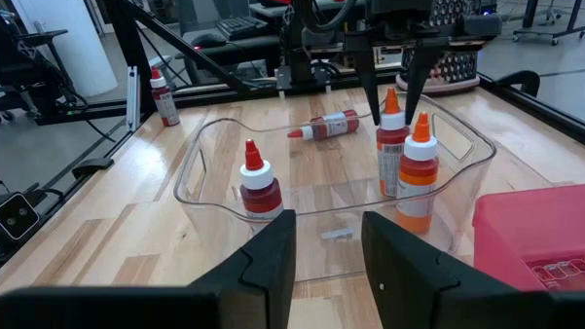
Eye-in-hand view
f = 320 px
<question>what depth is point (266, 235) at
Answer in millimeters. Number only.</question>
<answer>84</answer>
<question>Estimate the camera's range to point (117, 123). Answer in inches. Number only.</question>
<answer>30.8</answer>
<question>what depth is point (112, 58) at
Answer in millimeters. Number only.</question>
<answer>4365</answer>
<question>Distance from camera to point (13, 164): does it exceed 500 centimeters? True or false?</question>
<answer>False</answer>
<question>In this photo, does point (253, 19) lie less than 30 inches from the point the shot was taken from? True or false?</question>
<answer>False</answer>
